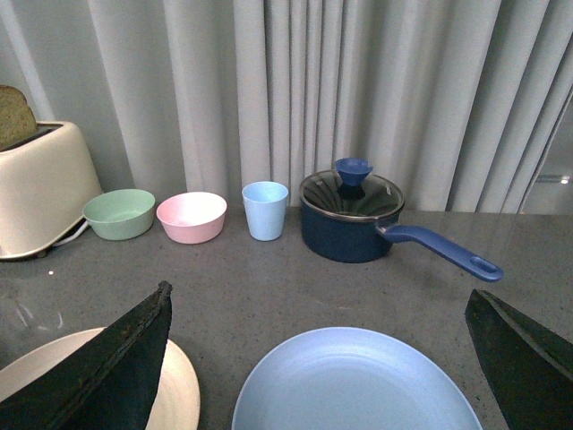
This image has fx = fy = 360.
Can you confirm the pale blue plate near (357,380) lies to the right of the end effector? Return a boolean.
True

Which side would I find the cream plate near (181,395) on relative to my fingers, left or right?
Left for the cream plate near (181,395).

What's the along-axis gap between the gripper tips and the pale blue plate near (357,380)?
I'd say 0.163 metres.

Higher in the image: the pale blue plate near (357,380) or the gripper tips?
In the image, the gripper tips appear higher than the pale blue plate near (357,380).

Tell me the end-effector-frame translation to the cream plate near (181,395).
The gripper should go 0.108 metres left, 0.243 metres down and 0.131 metres forward.

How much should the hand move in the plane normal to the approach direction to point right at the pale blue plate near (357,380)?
It's 0.066 metres right and 0.264 metres down.

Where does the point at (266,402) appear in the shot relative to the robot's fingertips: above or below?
The point at (266,402) appears below the robot's fingertips in the shot.

